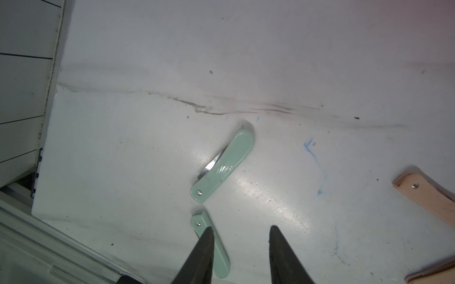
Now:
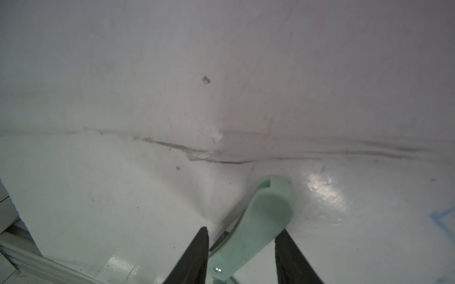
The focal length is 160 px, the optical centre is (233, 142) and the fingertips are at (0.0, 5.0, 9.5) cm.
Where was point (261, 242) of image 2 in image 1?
[234, 164]
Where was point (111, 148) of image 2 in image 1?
[151, 103]
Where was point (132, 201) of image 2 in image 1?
[150, 142]
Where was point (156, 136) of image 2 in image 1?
[181, 97]
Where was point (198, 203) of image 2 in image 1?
[194, 141]
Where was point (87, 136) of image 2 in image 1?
[139, 95]
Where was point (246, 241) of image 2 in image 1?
[225, 165]
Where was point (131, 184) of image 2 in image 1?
[155, 128]
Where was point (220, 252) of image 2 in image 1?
[206, 175]
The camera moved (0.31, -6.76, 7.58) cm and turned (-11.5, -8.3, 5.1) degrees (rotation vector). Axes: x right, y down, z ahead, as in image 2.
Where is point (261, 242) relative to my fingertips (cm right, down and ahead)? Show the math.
Match in image 1: (234, 164)
Lens distortion: small
With the camera's turn undone = (234, 164) rotated by (11.5, 8.3, -5.1) degrees = (258, 131)
Parallax in y = 131 - 242 = -111 px
Pixels from centre = 131 - 142 = -11 px
Depth = (focal length × move down - pixels from centre × move ahead) / parallax = (160 × (-6.76) - (-11) × 7.58) / (-111) = (-1081.6 - (-83.38)) / (-111) = -998.22 / (-111) = 9.0 cm
Right of the camera ≈ 1.5 cm
Down from the camera ≈ 5.3 cm
From the fingertips = (right, down, depth) - fingertips = (1.5, 5.3, 9.0) - (0.0, 5.0, 9.5) = (1.5, 0.3, -0.5) cm
Is that point where the fingertips would close? yes
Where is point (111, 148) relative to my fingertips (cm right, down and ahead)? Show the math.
Match in image 1: (151, 103)
Lens distortion: small
With the camera's turn undone = (151, 103) rotated by (11.5, 8.3, -5.1) degrees = (170, 77)
Parallax in y = 77 - 148 = -71 px
Pixels from centre = 77 - 142 = -65 px
Depth = (focal length × move down - pixels from centre × move ahead) / parallax = (160 × (-6.76) - (-65) × 7.58) / (-71) = (-1081.6 - (-492.7)) / (-71) = -588.9 / (-71) = 8.3 cm
Right of the camera = (x - centre x) × depth / focal length = (111 - 233) × 8.3 / 160 = -6.3 cm
Down from the camera = (y - centre y) × depth / focal length = (148 - 142) × 8.3 / 160 = 0.3 cm
From the fingertips = (right, down, depth) - fingertips = (-6.3, 0.3, 8.3) - (0.0, 5.0, 9.5) = (-6.3, -4.7, -1.2) cm
Is that point where the fingertips would close? no
